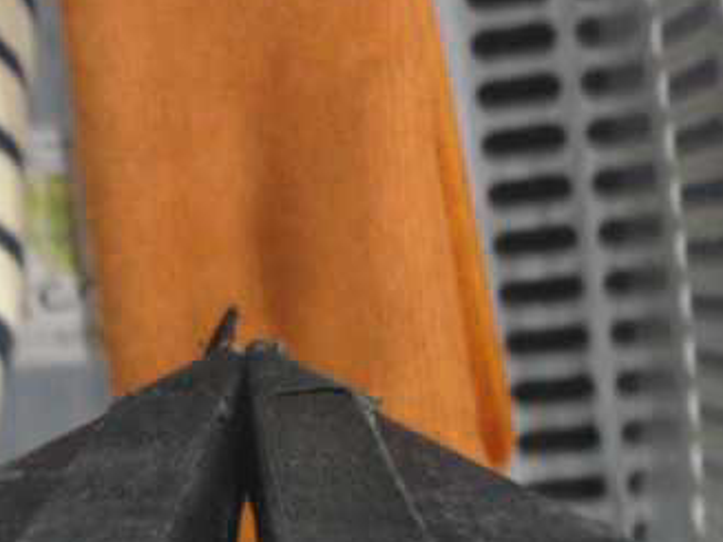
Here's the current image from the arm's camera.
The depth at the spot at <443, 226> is 280 mm.
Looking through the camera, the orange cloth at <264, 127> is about 279 mm away.
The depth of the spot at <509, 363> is 389 mm.
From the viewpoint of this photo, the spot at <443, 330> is 275 mm away.
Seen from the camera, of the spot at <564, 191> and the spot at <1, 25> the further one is the spot at <564, 191>.
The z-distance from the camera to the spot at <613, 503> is 388 mm.
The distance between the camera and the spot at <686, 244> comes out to 370 mm.
